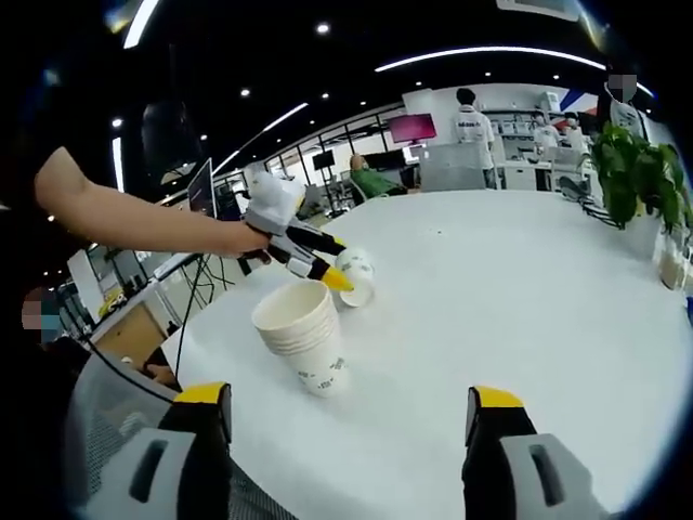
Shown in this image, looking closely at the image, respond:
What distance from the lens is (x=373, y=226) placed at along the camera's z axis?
745 millimetres

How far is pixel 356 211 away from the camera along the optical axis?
1.05m

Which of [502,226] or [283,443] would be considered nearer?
[283,443]

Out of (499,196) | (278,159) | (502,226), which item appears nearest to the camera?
(502,226)

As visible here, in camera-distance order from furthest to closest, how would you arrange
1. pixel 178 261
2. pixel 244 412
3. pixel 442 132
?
pixel 442 132, pixel 178 261, pixel 244 412

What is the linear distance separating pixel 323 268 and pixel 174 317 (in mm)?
1847

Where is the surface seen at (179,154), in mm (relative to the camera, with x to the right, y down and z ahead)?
(-3405, -2501, 3145)

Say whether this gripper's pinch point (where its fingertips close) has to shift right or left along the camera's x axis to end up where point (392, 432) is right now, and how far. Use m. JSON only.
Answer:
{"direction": "right", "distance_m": 0.029}

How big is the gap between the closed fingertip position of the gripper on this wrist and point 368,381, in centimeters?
12.1

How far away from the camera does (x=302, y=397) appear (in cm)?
23.4

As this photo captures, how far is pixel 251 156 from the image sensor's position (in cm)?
506.6

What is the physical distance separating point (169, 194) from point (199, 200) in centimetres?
580.8

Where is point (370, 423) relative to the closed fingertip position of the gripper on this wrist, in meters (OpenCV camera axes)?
(0.011, 0.084, 0.059)

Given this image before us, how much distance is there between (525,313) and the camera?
0.773 feet

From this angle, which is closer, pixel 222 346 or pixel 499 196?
pixel 222 346

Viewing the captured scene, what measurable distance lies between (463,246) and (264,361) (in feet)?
1.47

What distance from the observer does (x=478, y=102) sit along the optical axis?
288.6 cm

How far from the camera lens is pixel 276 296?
0.22 m

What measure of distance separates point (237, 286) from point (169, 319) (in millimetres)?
1822

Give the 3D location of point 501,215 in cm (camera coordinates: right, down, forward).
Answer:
(47.0, -19.3, 56.2)

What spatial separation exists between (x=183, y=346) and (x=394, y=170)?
4840 millimetres

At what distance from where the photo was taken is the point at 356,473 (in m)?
0.14

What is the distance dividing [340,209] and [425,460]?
5.08 metres

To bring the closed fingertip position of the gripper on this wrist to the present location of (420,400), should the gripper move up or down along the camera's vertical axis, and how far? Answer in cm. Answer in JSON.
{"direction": "down", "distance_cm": 6.5}

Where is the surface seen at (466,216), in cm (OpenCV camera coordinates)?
(36.4, -19.1, 61.7)

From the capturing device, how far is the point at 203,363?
12.89 inches

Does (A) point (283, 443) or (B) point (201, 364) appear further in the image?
(B) point (201, 364)
